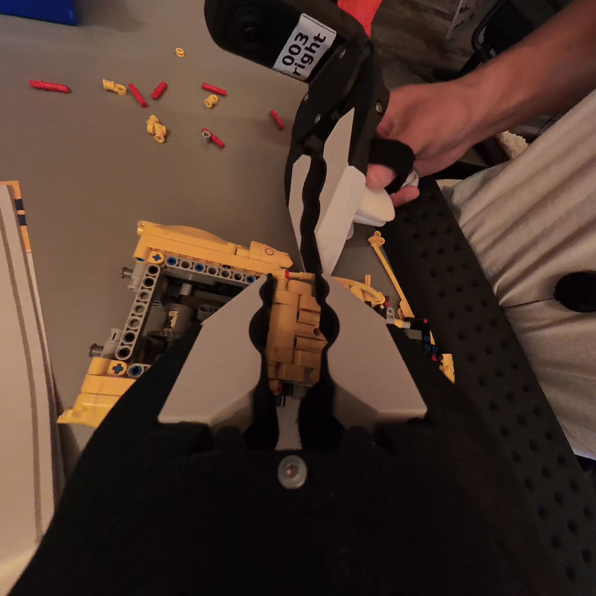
From where the picture was taken, point (390,118) is about 7.3 inches away.
Depth comparison of point (42,455) and point (551,151): the farther is point (551,151).
The range from the camera to point (36,78) is 8.1 inches.
Point (434,209) is at a depth of 11.1 inches.
Relative to the camera, point (572,595) sits at a depth of 7.4 inches.
Along the camera's viewing axis, point (229,124) is 10.0 inches out.
The distance separating point (434,209) and point (42,455) is roughly 14.7 inches.
